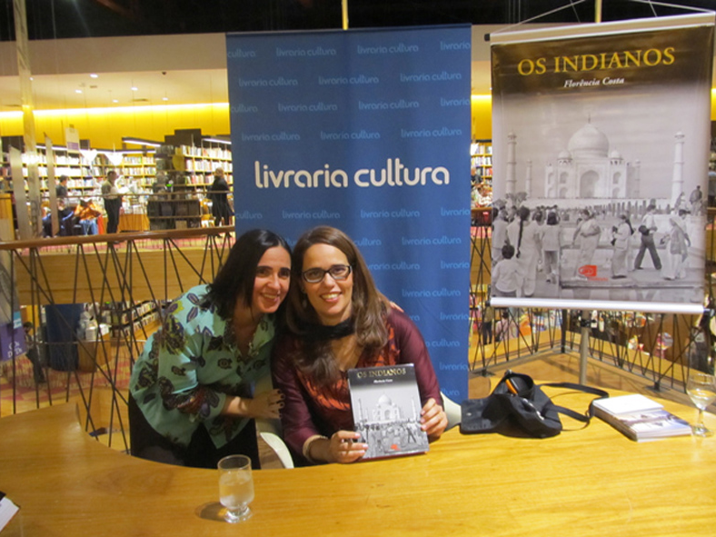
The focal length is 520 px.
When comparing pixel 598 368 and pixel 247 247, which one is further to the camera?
pixel 598 368

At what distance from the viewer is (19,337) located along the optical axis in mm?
6746

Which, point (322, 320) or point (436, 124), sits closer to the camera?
point (322, 320)

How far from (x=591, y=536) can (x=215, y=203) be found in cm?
879

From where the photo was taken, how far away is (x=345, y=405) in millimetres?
1780

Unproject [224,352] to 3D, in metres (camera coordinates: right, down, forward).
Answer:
(-0.48, 0.30, 1.88)

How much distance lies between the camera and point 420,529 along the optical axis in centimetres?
117

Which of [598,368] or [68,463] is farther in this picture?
[598,368]

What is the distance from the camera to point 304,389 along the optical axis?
179 cm

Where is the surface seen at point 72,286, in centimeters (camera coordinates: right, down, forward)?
(-389, 25, 712)

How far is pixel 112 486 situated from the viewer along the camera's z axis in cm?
137

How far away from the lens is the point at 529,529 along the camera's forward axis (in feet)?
3.80

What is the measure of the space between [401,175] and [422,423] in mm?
1071

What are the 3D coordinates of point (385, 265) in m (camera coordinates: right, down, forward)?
(0.12, -0.01, 2.28)

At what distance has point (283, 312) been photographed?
194 centimetres

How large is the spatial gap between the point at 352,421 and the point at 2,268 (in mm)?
5125

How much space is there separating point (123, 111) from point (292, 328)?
13875 mm

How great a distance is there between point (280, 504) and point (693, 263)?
2.09m

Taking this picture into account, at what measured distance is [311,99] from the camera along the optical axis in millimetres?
2202

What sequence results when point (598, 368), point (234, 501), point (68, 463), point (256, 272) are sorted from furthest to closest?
1. point (598, 368)
2. point (256, 272)
3. point (68, 463)
4. point (234, 501)

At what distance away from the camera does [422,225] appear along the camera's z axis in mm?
2242

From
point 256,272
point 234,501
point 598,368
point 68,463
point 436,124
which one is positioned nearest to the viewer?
point 234,501

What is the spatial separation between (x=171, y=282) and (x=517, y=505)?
6.47 metres
